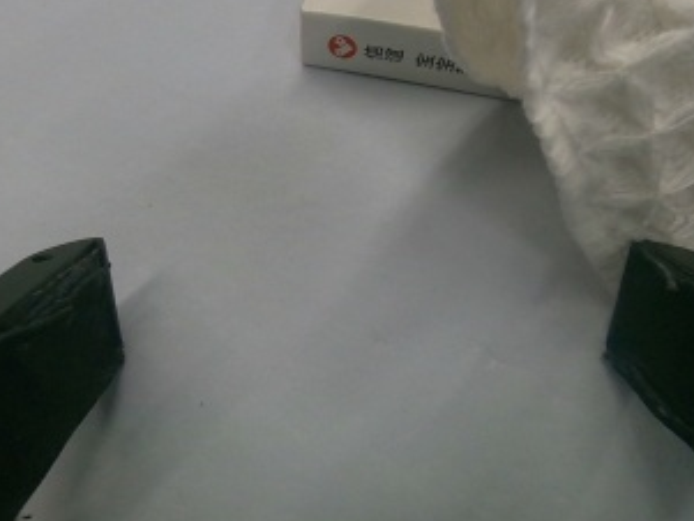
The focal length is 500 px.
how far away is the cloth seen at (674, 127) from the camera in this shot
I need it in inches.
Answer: 2.9 in.
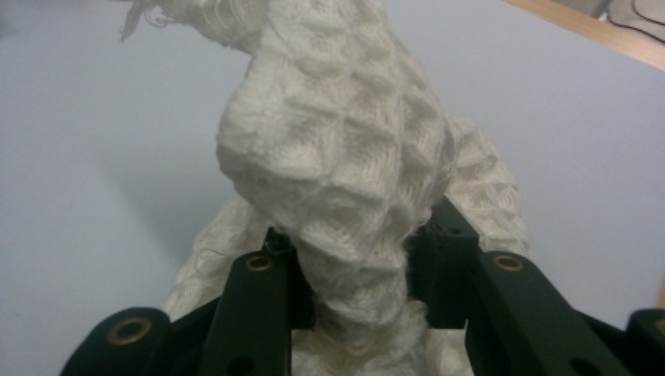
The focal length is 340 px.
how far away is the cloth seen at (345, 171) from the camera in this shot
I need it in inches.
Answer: 2.5 in.
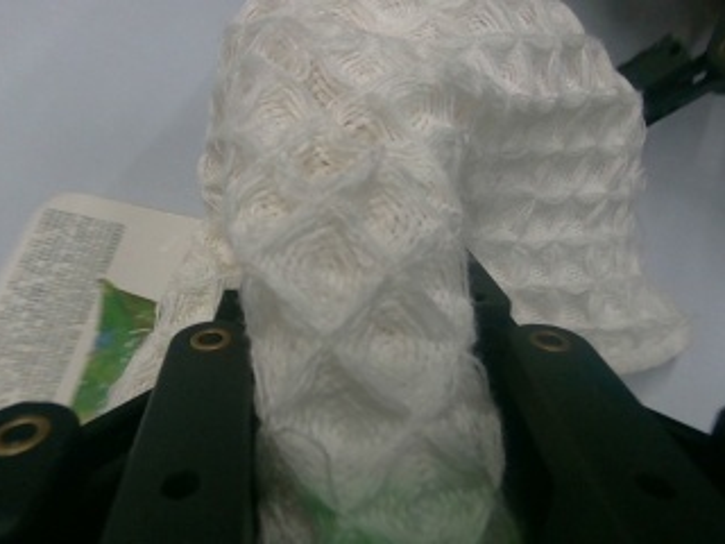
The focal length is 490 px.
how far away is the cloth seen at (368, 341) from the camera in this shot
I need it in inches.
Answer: 2.7 in.
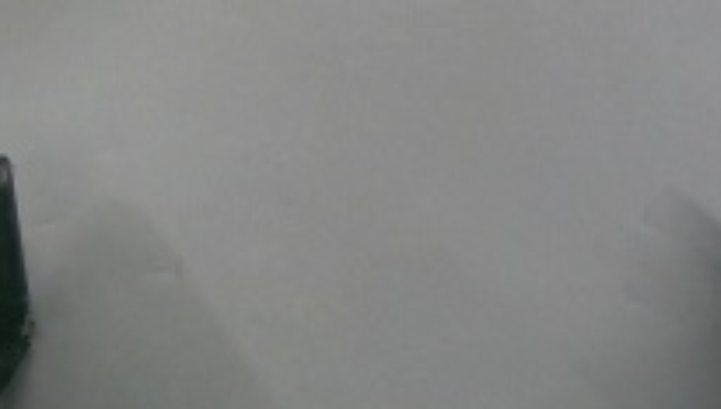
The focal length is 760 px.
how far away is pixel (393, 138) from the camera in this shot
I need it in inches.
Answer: 4.2 in.
